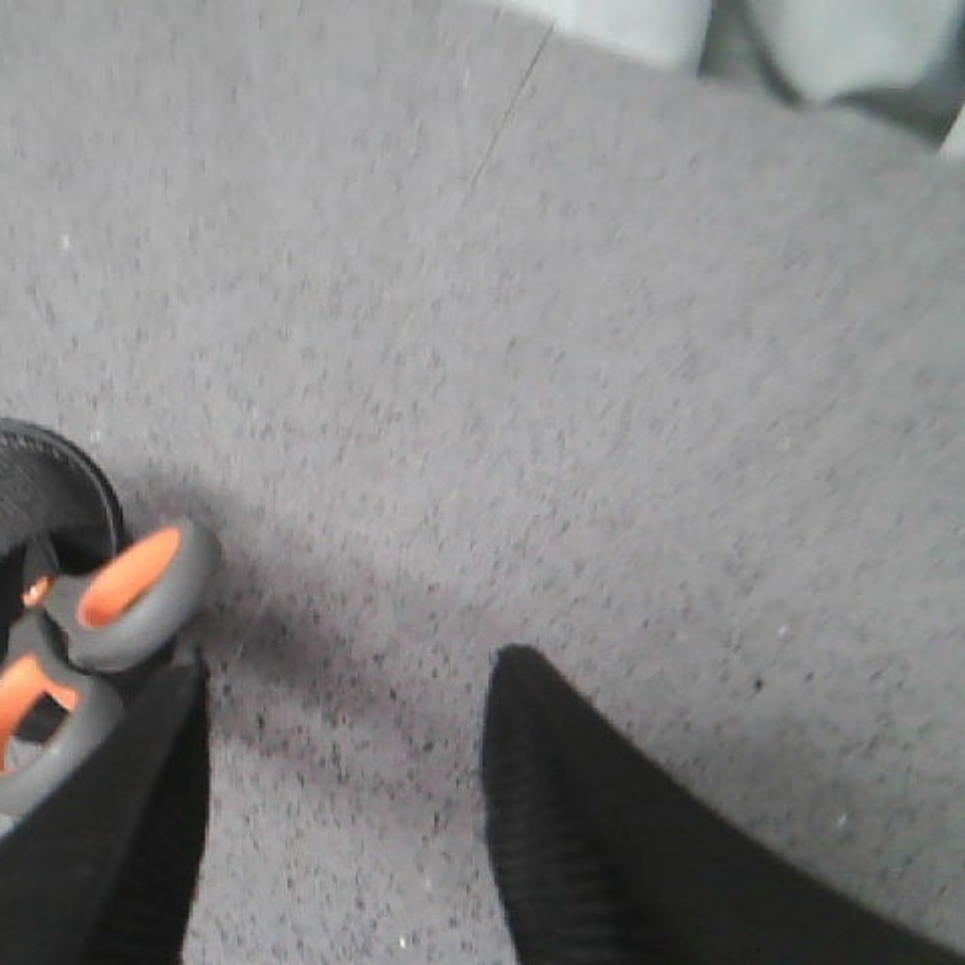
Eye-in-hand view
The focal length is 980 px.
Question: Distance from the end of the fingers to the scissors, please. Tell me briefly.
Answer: My estimate: 5.0 inches.

